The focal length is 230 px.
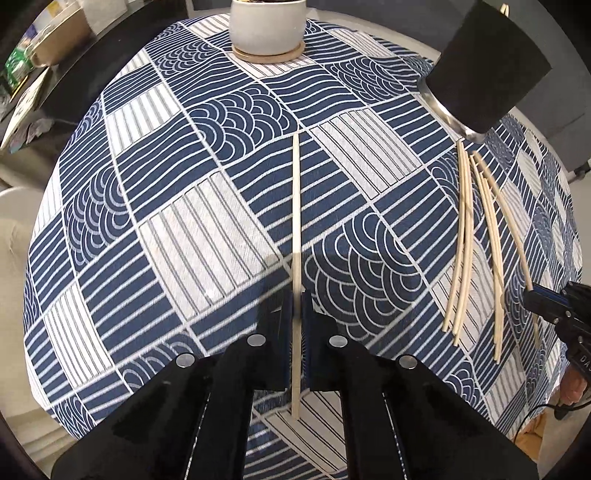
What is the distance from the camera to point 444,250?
150mm

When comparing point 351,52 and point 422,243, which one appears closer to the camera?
point 422,243

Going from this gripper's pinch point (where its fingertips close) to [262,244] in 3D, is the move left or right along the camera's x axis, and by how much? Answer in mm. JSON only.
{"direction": "left", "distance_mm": 19}

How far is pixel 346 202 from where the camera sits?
0.15 meters

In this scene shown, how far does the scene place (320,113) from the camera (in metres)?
0.17

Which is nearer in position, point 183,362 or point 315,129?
point 183,362

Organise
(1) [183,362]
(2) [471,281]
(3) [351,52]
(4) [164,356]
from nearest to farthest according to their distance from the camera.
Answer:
1. (1) [183,362]
2. (4) [164,356]
3. (2) [471,281]
4. (3) [351,52]

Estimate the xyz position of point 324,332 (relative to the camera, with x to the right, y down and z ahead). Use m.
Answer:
(0.012, 0.037, 0.087)

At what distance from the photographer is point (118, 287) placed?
0.392 ft

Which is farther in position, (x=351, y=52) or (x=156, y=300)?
(x=351, y=52)

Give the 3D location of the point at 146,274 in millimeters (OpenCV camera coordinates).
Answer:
(-96, 22, 124)

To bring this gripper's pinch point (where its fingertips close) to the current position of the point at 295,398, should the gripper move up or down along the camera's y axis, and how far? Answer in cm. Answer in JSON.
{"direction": "down", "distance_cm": 6.2}

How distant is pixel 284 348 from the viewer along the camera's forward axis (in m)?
0.08

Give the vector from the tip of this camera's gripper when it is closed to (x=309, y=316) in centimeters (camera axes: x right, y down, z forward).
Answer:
(0.7, -0.1, -3.3)

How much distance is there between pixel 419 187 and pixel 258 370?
169mm

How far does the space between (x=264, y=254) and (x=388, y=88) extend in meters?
0.21

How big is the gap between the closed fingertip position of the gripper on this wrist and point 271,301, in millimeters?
13

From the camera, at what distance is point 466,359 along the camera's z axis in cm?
13.2

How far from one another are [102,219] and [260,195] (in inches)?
4.99

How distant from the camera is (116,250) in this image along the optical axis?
0.12m

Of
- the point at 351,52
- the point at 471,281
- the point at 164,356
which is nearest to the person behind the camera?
the point at 164,356

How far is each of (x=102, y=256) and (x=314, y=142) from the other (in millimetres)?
180

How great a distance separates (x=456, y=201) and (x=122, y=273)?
0.27 m

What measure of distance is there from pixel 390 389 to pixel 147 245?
154mm

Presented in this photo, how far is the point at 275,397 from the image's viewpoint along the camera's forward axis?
11.6cm

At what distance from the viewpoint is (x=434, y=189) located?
0.16 meters

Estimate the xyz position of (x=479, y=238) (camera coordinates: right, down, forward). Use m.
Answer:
(0.170, -0.002, 0.158)
